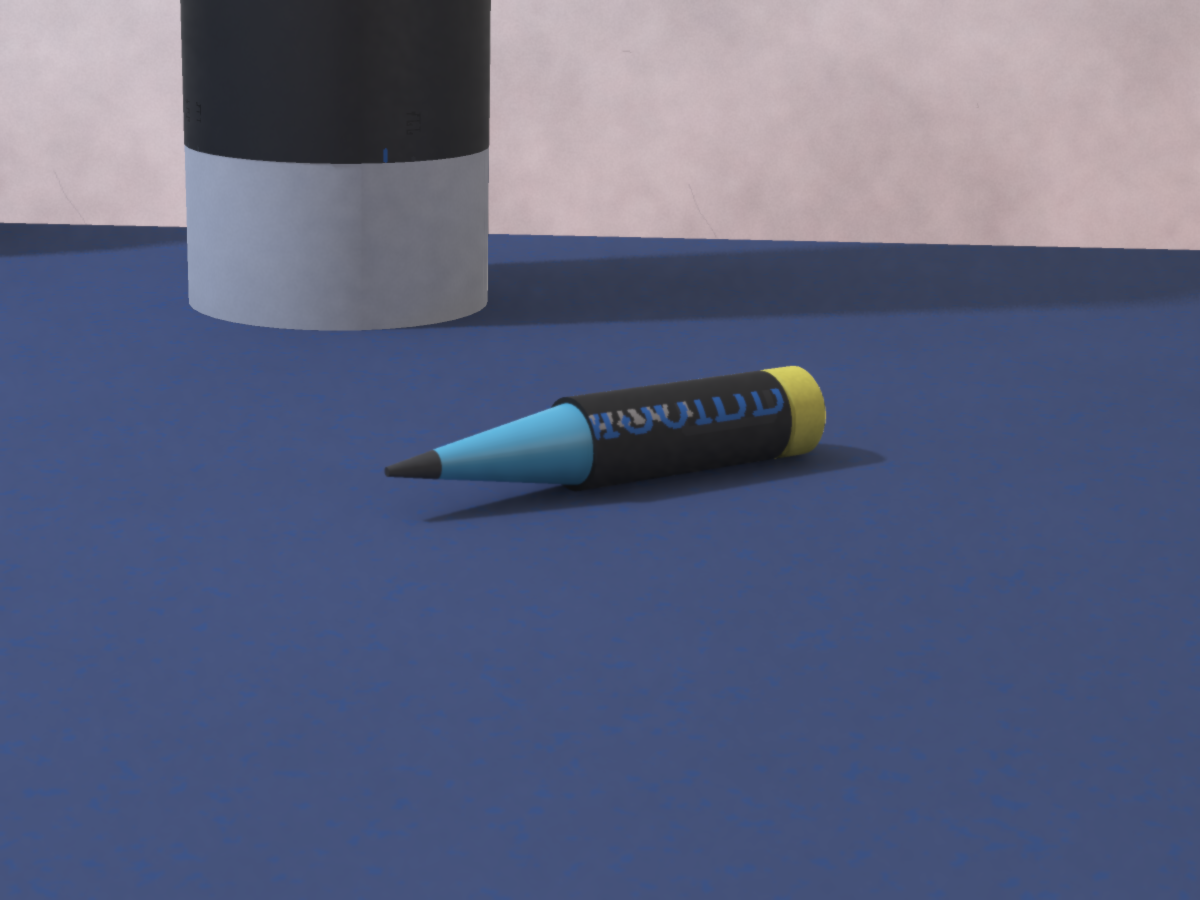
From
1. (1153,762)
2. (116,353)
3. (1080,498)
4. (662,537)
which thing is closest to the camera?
(1153,762)

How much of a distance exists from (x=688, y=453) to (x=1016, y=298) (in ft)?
0.69

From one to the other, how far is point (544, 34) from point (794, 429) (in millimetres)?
447

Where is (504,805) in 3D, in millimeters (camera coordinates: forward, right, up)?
(261, -11, -43)

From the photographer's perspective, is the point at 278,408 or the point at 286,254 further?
the point at 286,254

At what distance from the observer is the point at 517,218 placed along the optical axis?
84.2cm

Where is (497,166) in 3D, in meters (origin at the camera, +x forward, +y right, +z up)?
(0.837, -0.040, 0.110)

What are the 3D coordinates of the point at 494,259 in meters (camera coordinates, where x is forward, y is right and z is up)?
(0.617, -0.030, 0.054)

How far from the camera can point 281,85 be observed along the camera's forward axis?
1.656 feet

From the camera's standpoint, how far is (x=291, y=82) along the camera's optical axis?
0.50 metres

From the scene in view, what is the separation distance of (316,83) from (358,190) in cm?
2.7

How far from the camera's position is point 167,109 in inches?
32.74

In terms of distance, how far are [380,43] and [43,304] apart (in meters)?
0.11

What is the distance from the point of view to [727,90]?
0.83 meters

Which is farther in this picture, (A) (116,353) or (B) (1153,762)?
(A) (116,353)

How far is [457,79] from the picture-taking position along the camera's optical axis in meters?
0.52

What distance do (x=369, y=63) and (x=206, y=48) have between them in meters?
0.04

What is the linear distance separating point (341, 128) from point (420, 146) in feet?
0.07

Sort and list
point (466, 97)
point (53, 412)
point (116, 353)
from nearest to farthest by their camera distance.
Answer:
point (53, 412)
point (116, 353)
point (466, 97)

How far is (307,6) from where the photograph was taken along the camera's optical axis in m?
0.50

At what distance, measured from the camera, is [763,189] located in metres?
0.84

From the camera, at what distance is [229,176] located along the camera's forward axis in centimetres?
51.7

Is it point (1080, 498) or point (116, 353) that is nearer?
point (1080, 498)
